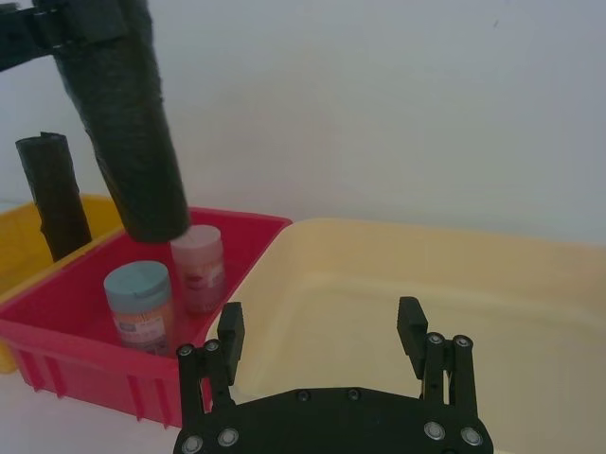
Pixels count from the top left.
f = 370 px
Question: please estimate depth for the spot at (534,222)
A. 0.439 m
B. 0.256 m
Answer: A

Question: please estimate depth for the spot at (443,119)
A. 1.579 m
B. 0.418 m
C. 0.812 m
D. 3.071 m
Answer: B

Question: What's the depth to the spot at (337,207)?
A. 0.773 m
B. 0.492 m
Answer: B

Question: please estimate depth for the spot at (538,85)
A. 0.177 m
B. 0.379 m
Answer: B

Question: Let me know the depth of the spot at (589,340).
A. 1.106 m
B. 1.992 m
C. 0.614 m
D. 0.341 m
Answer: D

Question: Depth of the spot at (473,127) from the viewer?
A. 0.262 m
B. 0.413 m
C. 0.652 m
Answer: B

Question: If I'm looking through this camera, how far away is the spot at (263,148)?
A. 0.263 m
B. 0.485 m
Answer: B

